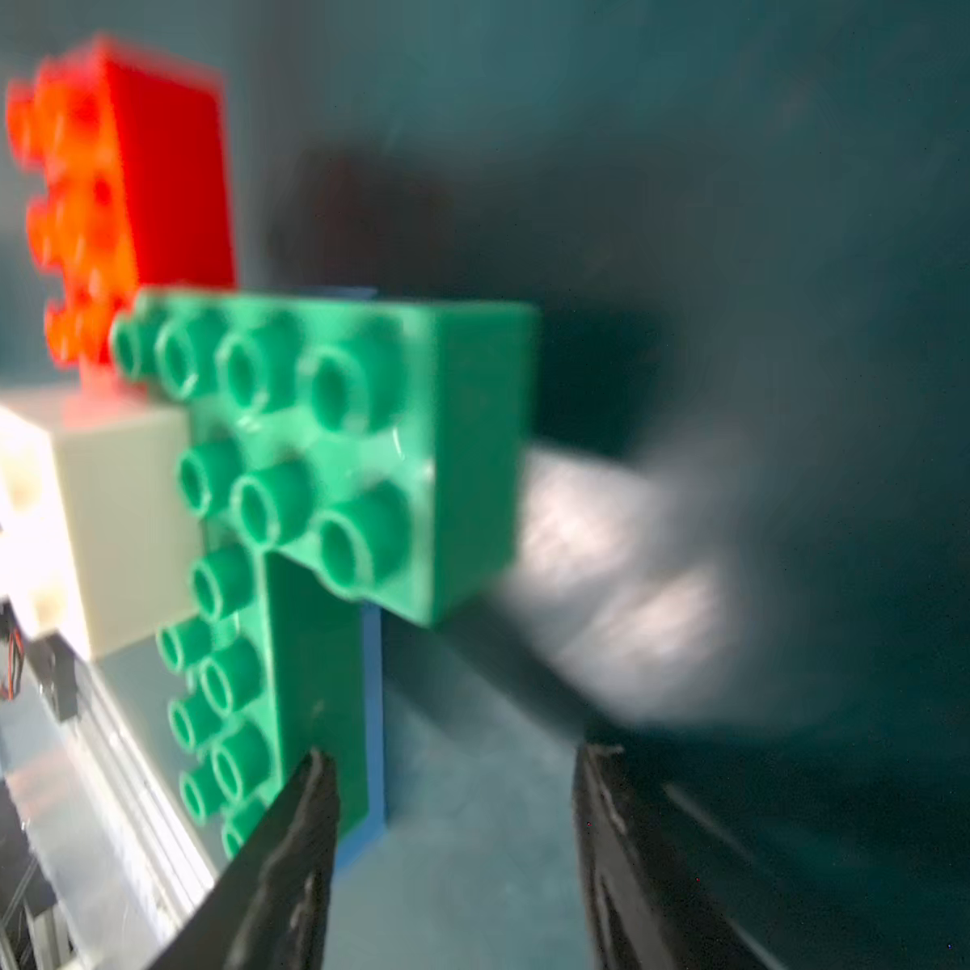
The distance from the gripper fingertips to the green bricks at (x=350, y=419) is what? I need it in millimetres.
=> about 66mm
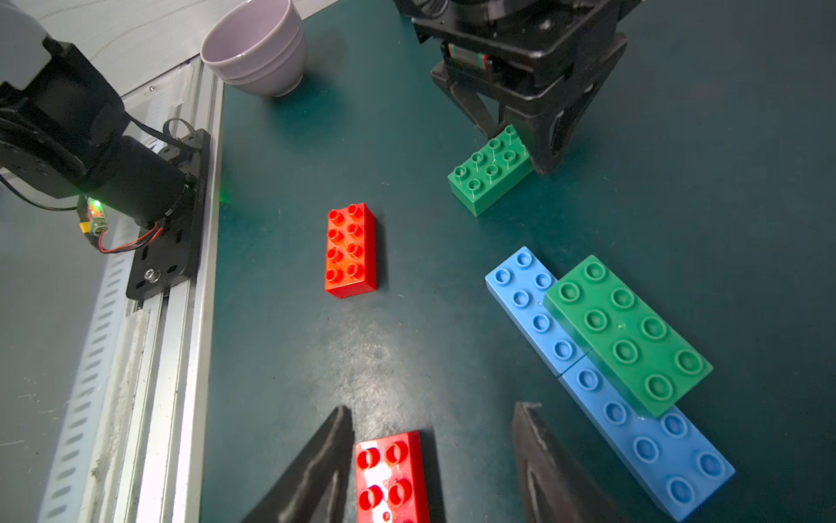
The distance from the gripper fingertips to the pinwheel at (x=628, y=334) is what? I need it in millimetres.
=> about 107mm
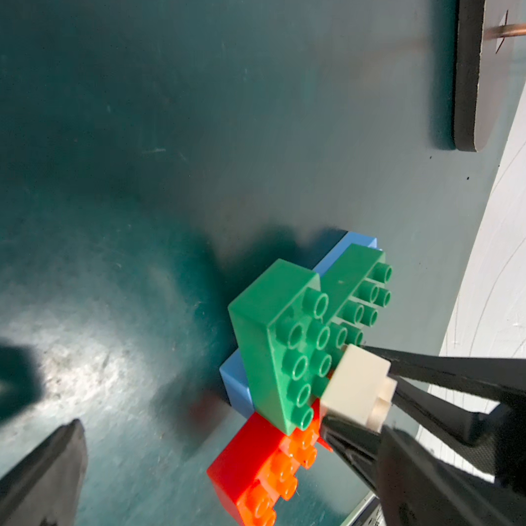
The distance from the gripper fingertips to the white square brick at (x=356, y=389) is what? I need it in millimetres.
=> about 73mm
